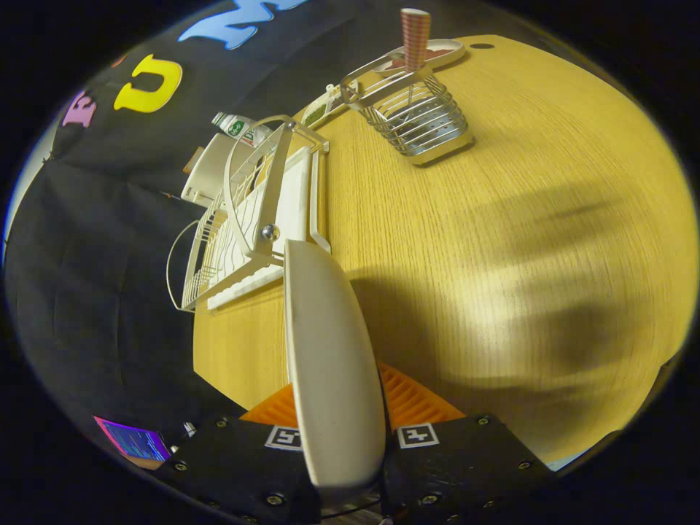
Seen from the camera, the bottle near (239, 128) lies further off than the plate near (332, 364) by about 0.313 metres.
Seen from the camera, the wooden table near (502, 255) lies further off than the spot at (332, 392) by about 0.068 metres.
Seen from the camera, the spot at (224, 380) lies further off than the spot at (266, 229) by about 0.179 metres.
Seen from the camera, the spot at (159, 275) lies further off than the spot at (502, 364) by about 0.653 metres.
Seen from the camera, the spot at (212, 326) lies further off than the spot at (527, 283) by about 0.361 metres.
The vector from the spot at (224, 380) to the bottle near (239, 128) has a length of 0.591 metres.
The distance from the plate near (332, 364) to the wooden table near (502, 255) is 0.133 metres.
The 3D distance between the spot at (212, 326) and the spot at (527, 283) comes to 0.590 metres.
